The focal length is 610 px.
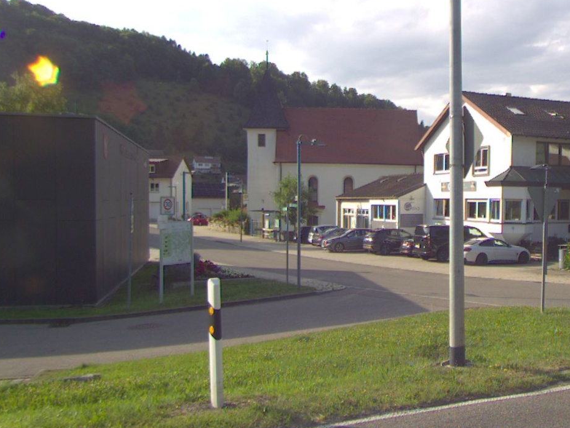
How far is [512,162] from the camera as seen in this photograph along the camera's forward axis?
112ft

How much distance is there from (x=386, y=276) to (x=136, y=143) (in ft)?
48.5

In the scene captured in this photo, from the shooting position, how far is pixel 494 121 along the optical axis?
34660mm

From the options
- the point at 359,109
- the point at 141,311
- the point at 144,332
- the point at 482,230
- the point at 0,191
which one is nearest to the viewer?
the point at 144,332

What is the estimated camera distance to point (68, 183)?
19.7m

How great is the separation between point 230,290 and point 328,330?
8179 mm

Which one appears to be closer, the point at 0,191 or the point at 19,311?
the point at 19,311

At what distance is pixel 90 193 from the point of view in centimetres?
1975

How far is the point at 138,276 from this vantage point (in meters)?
26.0

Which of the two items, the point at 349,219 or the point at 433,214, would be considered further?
the point at 349,219

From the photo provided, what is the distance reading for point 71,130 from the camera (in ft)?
64.6

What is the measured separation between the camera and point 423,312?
12.4 m

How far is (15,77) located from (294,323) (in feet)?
177

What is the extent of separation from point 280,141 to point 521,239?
129ft

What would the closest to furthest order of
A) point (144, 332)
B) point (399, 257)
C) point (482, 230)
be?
1. point (144, 332)
2. point (399, 257)
3. point (482, 230)

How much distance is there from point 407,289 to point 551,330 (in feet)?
28.8

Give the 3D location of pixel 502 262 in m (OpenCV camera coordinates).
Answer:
(10.88, 2.29, 29.17)

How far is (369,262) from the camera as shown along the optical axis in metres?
30.8

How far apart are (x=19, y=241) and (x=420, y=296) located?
1231cm

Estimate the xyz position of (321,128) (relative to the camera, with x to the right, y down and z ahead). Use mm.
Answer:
(4370, -9412, 69700)

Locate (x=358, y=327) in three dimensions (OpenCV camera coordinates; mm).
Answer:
(1413, 2072, 11375)

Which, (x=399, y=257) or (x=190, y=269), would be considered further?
(x=399, y=257)

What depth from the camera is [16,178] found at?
19556 millimetres
